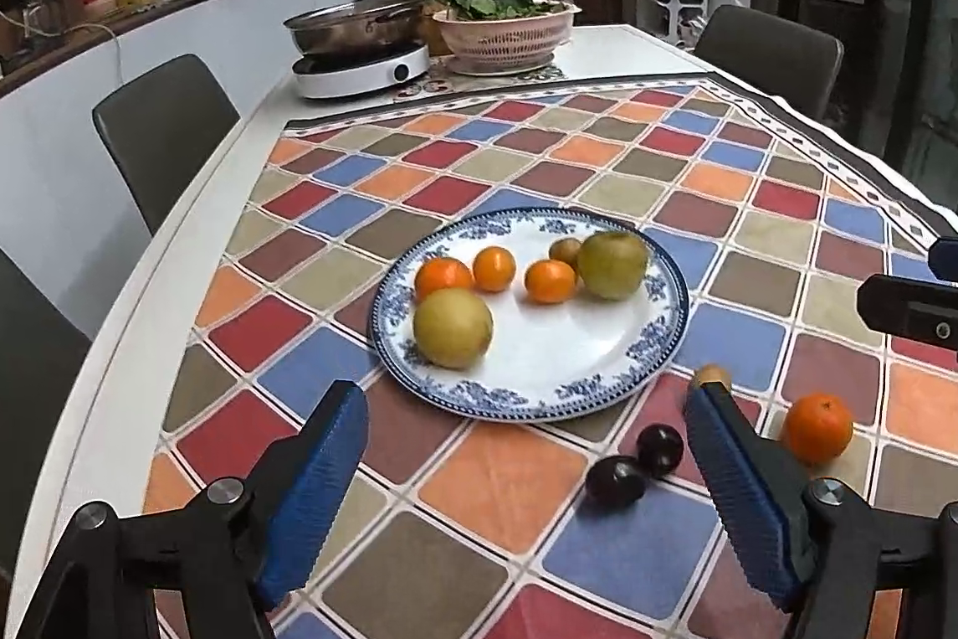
the larger dull green apple at (451,322) breadth (centimeters) ... 4.7
